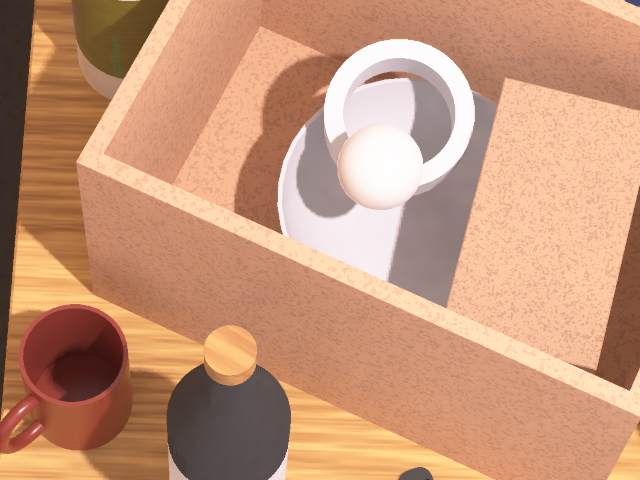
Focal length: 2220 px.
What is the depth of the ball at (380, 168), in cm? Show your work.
Real size ≈ 5.5 cm
Opposite edges: (380, 124), (380, 209)
Size in the image = 209 − 124 = 85 px
Depth = focal length × real size / size in the image = 2220 × 5.5 / 85 = 143.6 cm
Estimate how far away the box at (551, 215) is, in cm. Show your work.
Real size ≈ 17.2 cm
Opposite edges: (520, 341), (581, 96)
Size in the image = √((581 − 520)² + (341 − 96)²) = 252 px
Depth = focal length × real size / size in the image = 2220 × 17.2 / 252 = 151.5 cm
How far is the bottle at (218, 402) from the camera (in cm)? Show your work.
Real size ≈ 7.3 cm
Opposite edges: (168, 402), (288, 402)
Size in the image = 288 − 168 = 120 px
Depth = focal length × real size / size in the image = 2220 × 7.3 / 120 = 135.1 cm
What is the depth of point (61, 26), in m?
1.66
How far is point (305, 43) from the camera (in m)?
1.66
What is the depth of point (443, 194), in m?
1.59
